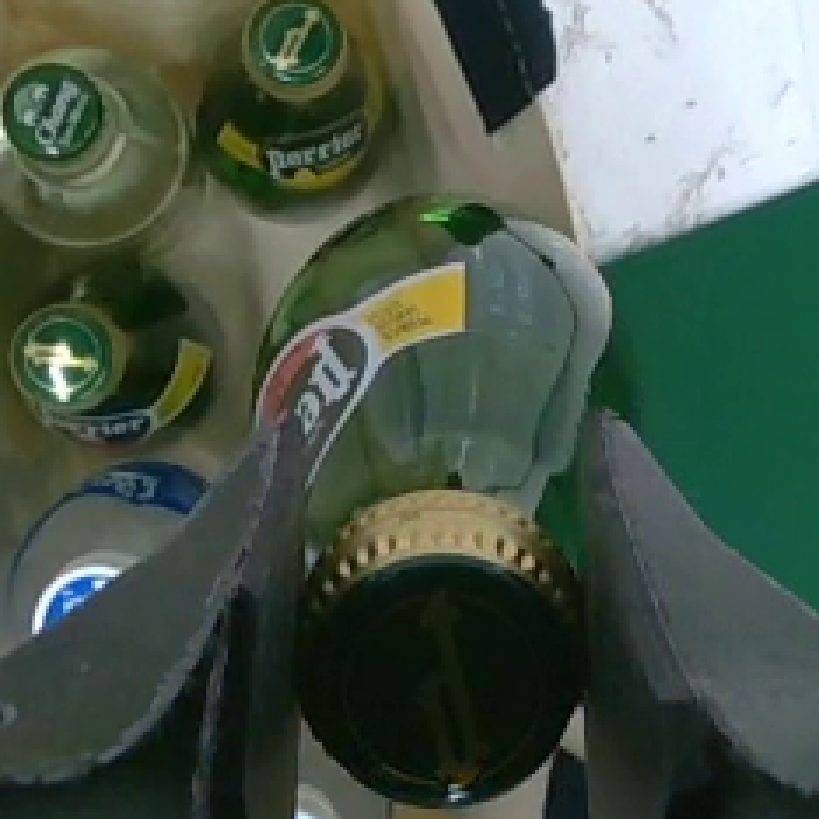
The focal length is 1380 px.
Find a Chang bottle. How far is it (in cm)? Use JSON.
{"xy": [85, 145], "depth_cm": 37.7}
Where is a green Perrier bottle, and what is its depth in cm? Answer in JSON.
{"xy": [295, 103], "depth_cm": 39.3}
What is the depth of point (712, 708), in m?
0.072
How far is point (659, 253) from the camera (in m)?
0.560
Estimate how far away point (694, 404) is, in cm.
54.3
